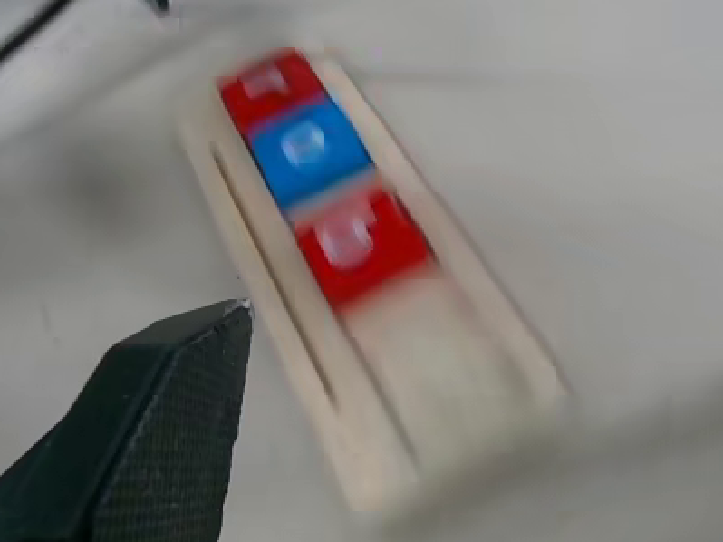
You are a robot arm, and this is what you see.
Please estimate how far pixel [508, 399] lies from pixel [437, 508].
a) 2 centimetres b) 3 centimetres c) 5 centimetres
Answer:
b)
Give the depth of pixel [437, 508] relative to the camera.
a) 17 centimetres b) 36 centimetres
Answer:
a)
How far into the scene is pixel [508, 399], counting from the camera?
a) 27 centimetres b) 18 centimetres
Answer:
b)
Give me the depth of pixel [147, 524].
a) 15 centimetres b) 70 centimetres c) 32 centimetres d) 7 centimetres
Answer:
d)
